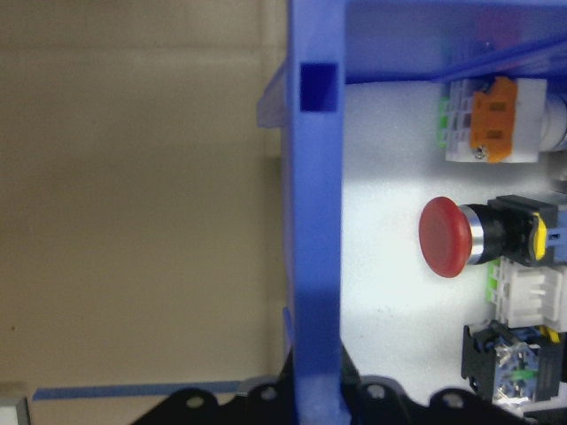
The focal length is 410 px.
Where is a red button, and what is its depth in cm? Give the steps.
Position in the image: (446, 235)
Edges: (445, 197), (445, 277)
Span in pixels = 277 - 197 = 80 px
Physical span ≈ 4.8 cm
Distance from the camera = focal length · physical span / span in pixels = 410 · 4.8 / 80 = 24.6 cm
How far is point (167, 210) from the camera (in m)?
0.29
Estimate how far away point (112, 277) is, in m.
0.29
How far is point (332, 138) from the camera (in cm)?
9.5
